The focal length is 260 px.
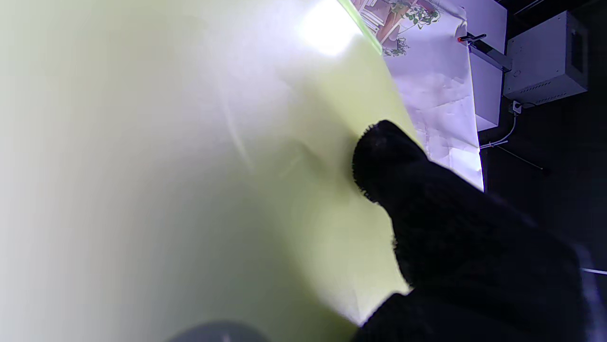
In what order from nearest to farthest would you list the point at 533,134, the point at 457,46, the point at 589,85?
1. the point at 457,46
2. the point at 589,85
3. the point at 533,134

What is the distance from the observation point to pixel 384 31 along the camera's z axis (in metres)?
0.984

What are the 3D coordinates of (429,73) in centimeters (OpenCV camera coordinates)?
(49.8, -37.7, 97.2)

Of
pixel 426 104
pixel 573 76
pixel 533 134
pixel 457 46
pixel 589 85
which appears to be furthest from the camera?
pixel 533 134

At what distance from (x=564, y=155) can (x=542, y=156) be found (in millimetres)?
142

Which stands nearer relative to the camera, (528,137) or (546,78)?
(546,78)

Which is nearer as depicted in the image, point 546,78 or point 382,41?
point 382,41

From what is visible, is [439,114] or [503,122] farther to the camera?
[503,122]

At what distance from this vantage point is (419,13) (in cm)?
104.4

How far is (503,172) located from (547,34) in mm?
1061

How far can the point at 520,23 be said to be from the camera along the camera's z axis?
2.158 m

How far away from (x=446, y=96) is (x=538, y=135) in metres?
2.006

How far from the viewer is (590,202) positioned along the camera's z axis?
78.89 inches

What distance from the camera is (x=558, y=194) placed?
2.246 m

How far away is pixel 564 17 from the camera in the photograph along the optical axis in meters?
1.776

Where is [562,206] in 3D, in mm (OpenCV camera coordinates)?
(2287, 277, 2196)

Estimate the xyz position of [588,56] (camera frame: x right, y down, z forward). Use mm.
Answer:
(2122, -855, 1836)

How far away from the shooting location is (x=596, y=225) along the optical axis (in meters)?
1.945

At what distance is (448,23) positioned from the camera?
43.80 inches

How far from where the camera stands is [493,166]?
7.105ft

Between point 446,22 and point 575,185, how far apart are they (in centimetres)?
209.9

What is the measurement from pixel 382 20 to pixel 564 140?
2325mm

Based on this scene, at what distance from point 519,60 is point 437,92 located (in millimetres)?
1681
